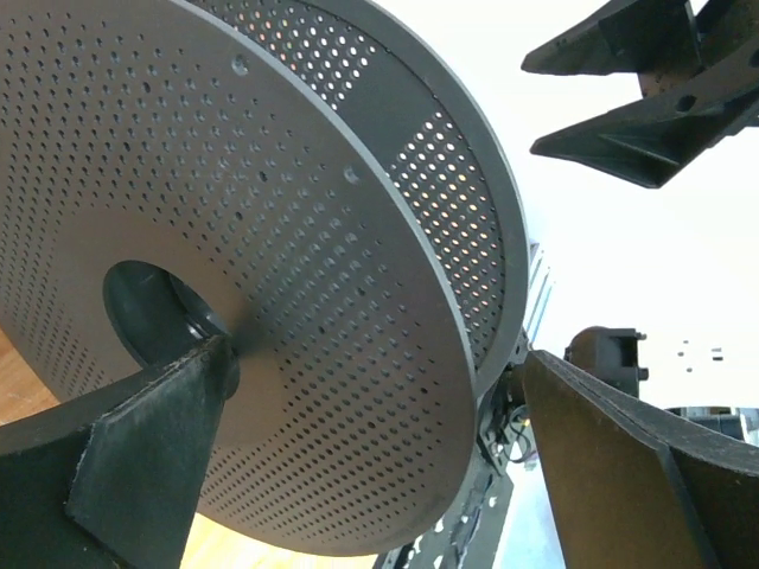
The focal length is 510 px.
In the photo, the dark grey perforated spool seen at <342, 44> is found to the left of the gripper.
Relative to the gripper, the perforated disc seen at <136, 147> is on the left.
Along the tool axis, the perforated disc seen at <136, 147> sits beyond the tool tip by 2.0 cm.
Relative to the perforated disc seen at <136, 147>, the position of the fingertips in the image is lower.
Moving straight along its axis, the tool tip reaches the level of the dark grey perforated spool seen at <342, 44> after 7.2 cm.
